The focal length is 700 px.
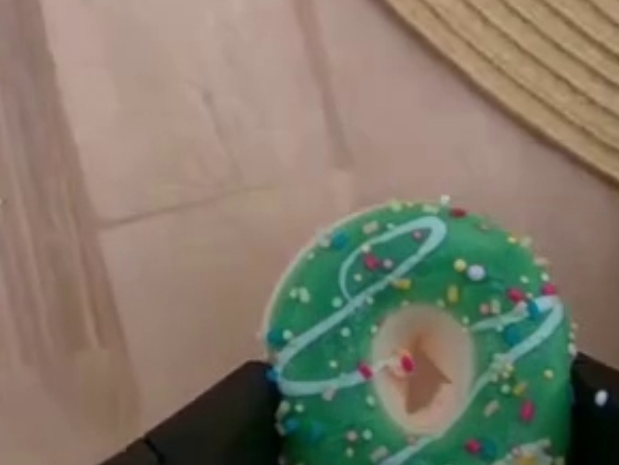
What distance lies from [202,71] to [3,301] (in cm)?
5.2

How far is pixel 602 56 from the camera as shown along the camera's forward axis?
0.12 m

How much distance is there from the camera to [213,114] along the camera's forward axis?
0.405 ft

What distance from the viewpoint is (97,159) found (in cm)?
12.3

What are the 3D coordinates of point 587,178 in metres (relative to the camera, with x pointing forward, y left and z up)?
(0.124, -0.051, 0.010)

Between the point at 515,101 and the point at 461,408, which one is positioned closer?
the point at 461,408

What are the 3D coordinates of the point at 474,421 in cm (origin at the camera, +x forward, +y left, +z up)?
(8.6, -2.1, -2.4)

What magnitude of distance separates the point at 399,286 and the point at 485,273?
0.46 inches

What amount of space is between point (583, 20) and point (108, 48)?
0.276ft

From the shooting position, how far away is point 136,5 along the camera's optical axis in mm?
123

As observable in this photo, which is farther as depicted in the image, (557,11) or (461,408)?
(557,11)

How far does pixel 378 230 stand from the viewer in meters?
0.09

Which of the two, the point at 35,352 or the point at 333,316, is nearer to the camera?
the point at 333,316

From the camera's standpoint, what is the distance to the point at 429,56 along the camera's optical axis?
4.85 inches

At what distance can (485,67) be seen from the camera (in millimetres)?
122

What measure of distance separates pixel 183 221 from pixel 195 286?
11mm

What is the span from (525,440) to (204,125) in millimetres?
74

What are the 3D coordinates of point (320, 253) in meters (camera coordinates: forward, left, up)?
(0.094, -0.002, -0.003)

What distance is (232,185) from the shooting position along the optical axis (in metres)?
0.12

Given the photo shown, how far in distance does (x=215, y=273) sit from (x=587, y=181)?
0.07 m

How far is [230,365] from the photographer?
12.4cm
